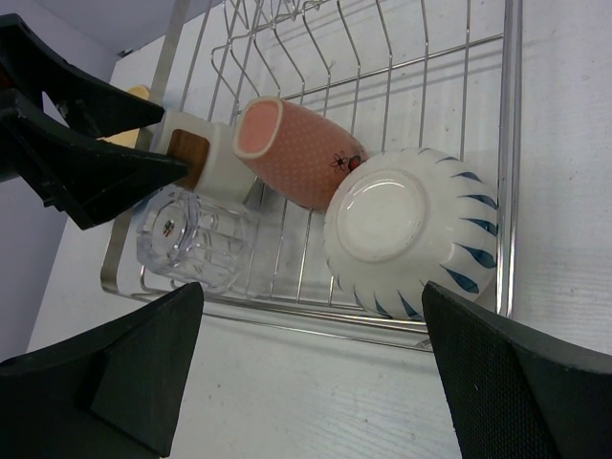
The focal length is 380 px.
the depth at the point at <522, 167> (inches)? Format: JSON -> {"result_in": 9.7}
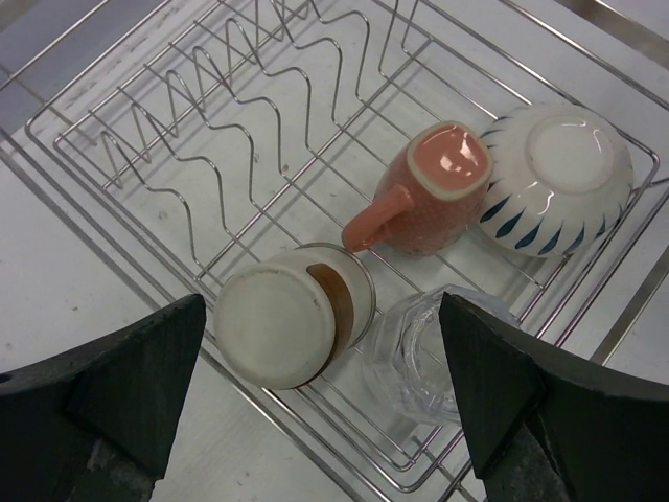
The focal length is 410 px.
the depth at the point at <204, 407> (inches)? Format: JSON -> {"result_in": 11.6}
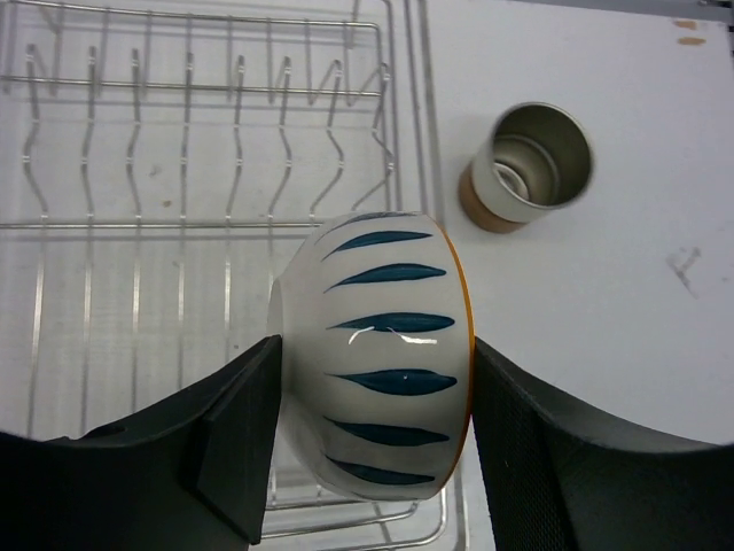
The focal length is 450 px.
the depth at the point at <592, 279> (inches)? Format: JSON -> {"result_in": 15.3}
